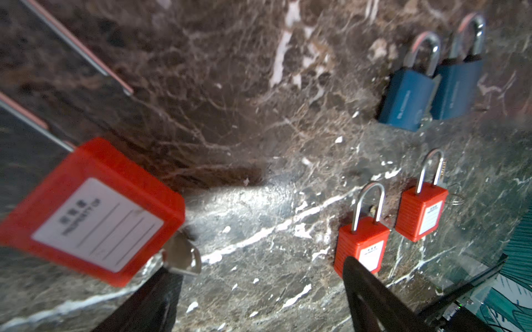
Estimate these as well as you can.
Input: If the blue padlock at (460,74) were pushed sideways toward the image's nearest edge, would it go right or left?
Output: right
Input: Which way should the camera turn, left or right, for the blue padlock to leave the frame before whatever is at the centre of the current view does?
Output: left
